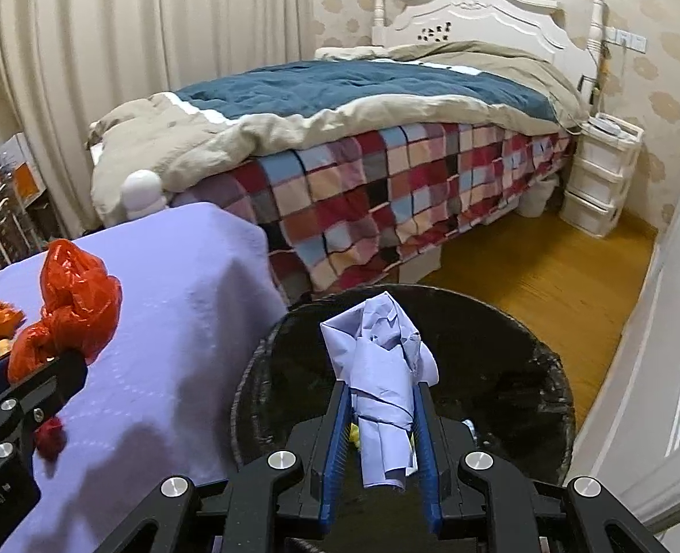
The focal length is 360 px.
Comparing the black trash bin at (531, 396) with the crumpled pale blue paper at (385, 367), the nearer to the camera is the crumpled pale blue paper.
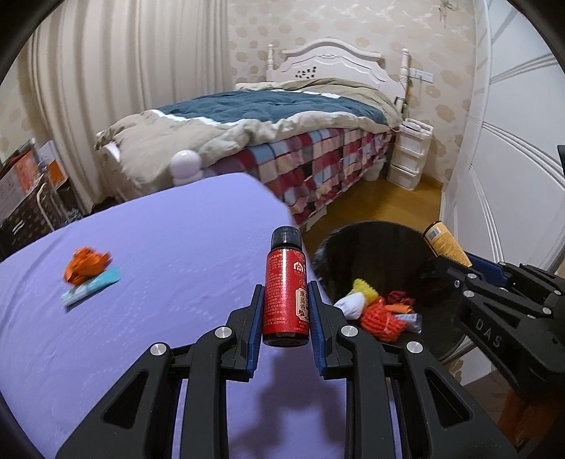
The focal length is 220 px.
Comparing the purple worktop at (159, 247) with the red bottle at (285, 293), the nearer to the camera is the red bottle.
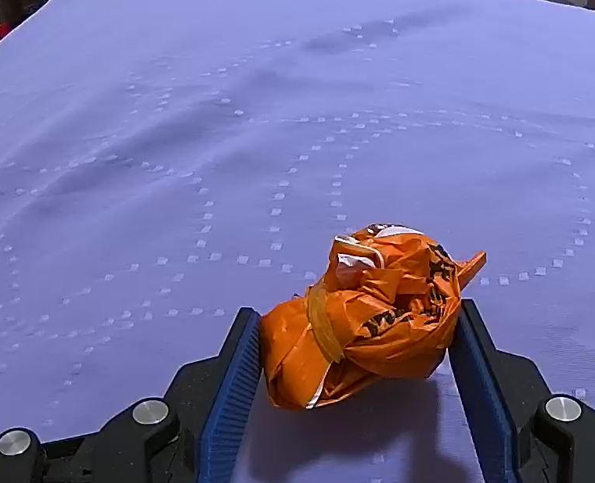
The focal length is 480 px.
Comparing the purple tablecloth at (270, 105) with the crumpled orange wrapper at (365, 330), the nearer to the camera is the crumpled orange wrapper.
